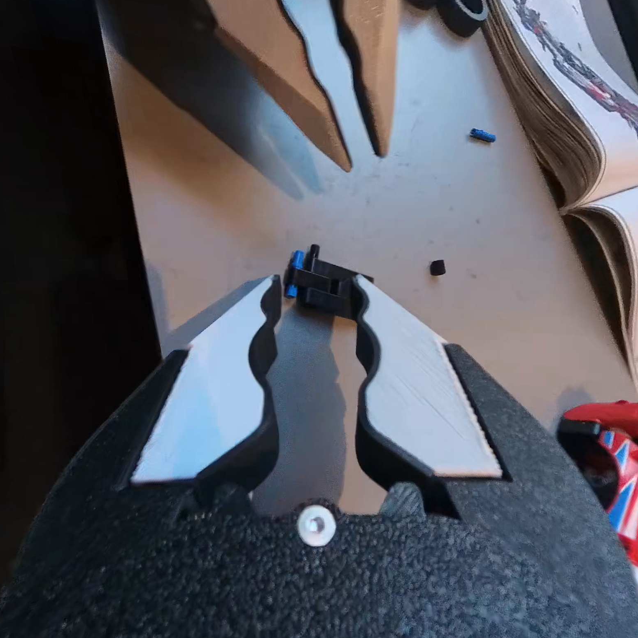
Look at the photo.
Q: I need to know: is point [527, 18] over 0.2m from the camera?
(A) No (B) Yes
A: B
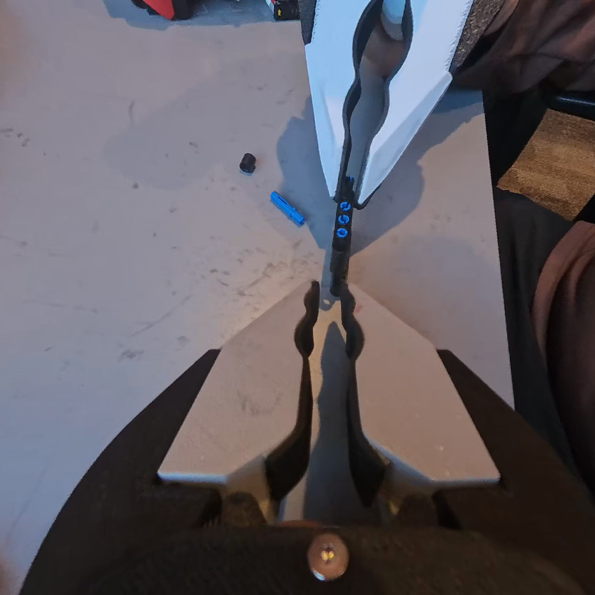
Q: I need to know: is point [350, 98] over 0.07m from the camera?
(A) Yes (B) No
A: A
